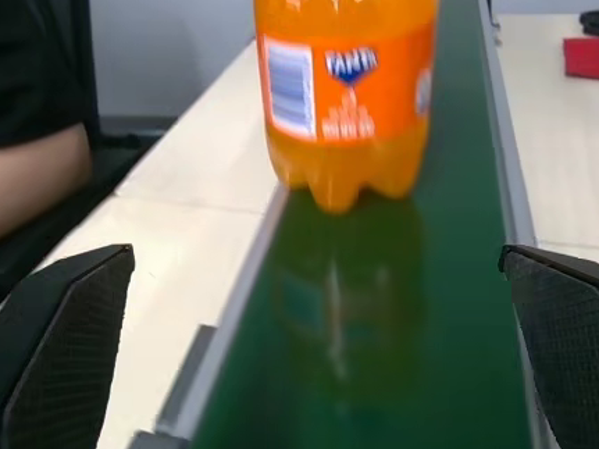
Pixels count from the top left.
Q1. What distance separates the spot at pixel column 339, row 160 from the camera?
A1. about 0.203 metres

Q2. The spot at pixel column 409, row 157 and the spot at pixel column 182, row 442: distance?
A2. about 0.128 metres

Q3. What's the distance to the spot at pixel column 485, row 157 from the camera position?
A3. about 0.238 metres

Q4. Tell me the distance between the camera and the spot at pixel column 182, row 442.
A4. about 0.136 metres

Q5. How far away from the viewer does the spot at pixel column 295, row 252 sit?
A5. about 0.197 metres

